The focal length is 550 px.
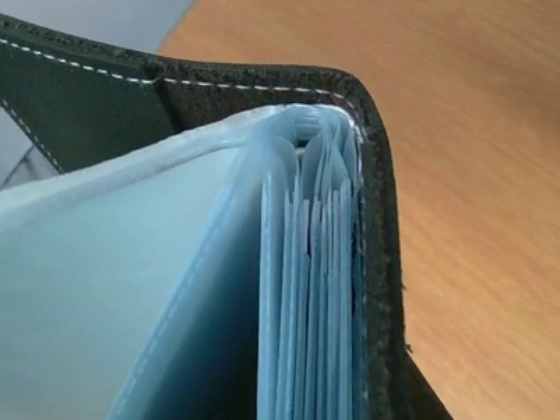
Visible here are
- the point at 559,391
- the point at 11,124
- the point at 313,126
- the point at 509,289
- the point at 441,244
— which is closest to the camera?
the point at 313,126

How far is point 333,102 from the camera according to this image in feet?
0.23

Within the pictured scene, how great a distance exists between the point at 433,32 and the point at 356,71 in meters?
0.07

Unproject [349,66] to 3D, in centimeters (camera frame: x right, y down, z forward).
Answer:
(6.2, -12.7, 47.6)

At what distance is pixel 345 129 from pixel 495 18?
396 mm

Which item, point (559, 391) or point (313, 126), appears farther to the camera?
point (559, 391)

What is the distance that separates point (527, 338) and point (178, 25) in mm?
512

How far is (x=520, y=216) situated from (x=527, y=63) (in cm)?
11.7

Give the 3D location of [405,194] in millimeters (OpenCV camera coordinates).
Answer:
(95, -12, 407)

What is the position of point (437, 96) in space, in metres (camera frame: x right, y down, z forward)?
(0.123, -0.088, 0.415)

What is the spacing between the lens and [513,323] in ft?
1.11

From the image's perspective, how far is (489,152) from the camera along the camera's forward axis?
14.87 inches

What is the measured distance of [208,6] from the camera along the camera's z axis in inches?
24.58

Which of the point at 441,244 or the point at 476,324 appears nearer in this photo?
the point at 476,324

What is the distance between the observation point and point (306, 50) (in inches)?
20.20

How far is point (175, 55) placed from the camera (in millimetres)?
632

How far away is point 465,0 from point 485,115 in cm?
10.8

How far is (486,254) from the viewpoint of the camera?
35.9 centimetres

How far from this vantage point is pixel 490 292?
0.35 m

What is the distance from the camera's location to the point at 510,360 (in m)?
0.33

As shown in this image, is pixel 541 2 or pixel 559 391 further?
pixel 541 2

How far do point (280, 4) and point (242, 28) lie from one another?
49 millimetres

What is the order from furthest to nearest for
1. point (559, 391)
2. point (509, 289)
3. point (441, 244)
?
point (441, 244) → point (509, 289) → point (559, 391)
